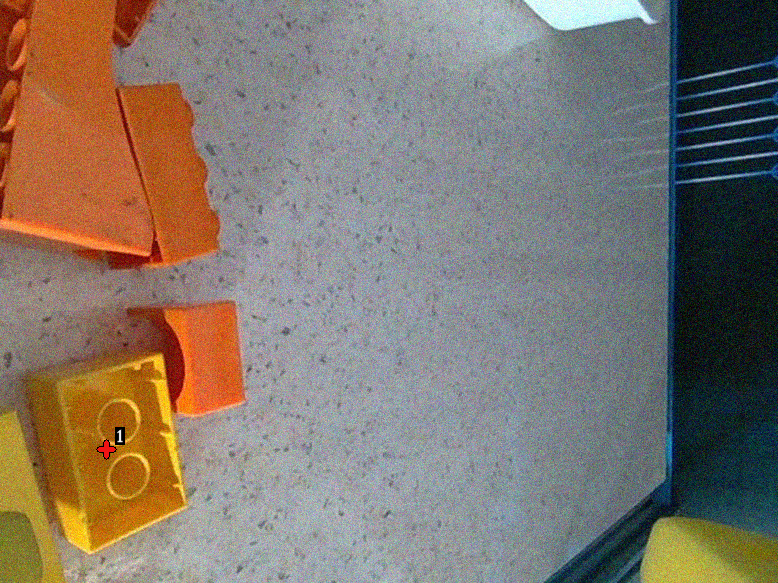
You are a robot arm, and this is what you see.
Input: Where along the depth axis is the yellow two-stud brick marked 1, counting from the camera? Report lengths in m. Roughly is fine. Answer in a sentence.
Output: I'd estimate 0.17 m.
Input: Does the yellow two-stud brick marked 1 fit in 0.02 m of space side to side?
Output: nope
